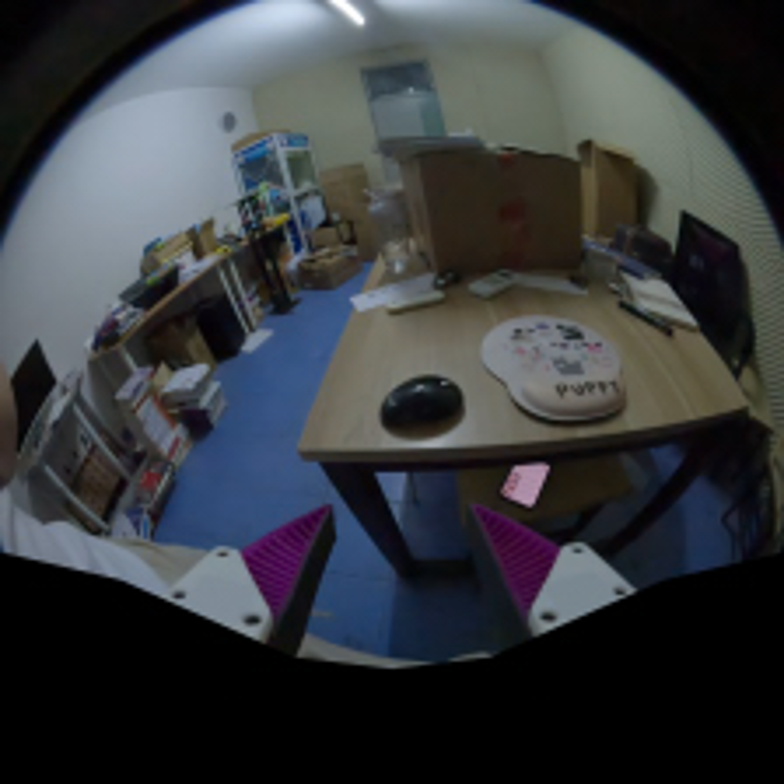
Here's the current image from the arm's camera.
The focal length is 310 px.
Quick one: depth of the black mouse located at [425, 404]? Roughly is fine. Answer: Depth: 36 cm.
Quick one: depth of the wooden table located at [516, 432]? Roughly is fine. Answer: Depth: 33 cm.
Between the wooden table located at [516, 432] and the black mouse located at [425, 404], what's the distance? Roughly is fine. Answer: Somewhere around 11 cm.
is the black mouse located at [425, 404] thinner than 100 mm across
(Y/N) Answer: Y
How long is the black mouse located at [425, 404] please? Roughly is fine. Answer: Around 10 cm long.
